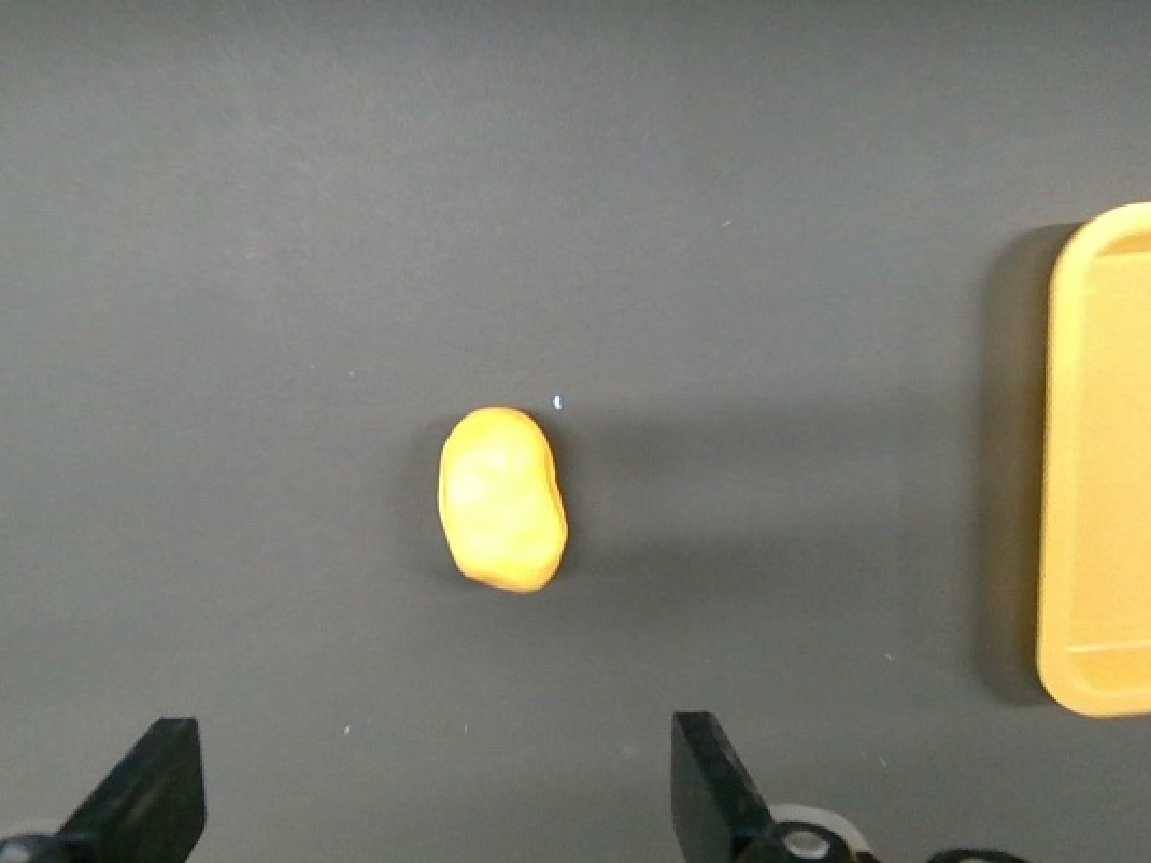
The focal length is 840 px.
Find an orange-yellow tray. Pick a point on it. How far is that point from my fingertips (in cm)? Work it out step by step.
Where the fingertips would meet: pixel (440, 772), depth ≈ 16.4 cm
Orange-yellow tray: pixel (1104, 646), depth ≈ 45.0 cm
Forward = object depth - fingertip depth = 45.0 - 16.4 = 28.6 cm
Right of the fingertips ≈ 34.4 cm
Down from the fingertips ≈ 4.1 cm
Distance = sqrt(forward^2 + right^2 + down^2) = sqrt(28.6^2 + 34.4^2 + 4.1^2) = 44.9 cm
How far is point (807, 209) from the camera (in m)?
0.410
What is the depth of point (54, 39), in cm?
39.2
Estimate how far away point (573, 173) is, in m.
0.406
